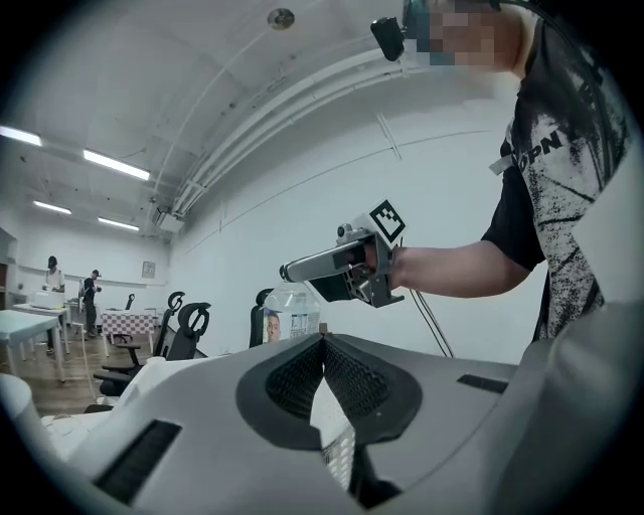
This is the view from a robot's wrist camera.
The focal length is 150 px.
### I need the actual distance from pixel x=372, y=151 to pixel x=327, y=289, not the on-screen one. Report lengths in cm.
138.2 cm

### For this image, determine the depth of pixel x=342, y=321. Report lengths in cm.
108.6 cm

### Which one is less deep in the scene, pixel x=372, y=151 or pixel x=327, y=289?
pixel x=327, y=289

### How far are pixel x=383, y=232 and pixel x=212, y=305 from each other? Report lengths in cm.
269.6 cm

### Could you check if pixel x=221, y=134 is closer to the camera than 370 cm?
yes

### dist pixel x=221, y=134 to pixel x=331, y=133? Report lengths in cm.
187.4 cm

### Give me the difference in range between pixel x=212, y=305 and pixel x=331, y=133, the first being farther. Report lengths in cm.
69.8 cm

